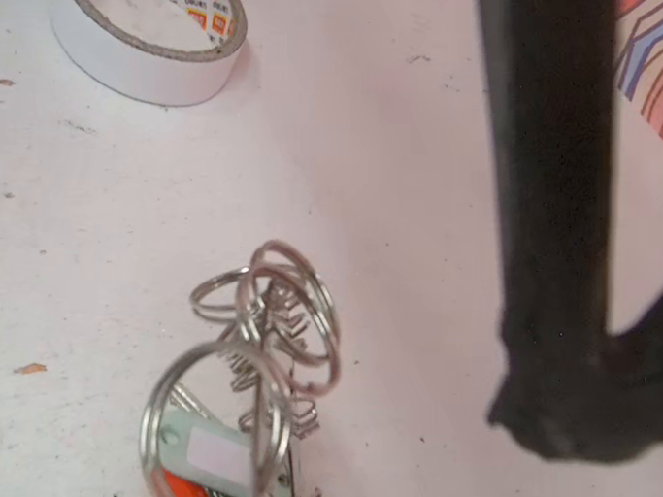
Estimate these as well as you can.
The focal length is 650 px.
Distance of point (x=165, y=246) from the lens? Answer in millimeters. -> 246
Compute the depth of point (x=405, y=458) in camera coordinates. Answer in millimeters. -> 248
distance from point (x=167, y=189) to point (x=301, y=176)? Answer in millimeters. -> 71
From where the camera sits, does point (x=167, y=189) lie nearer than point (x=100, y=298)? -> no
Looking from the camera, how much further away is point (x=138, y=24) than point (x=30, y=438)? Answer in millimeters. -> 119
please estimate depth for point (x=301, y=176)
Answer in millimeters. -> 310
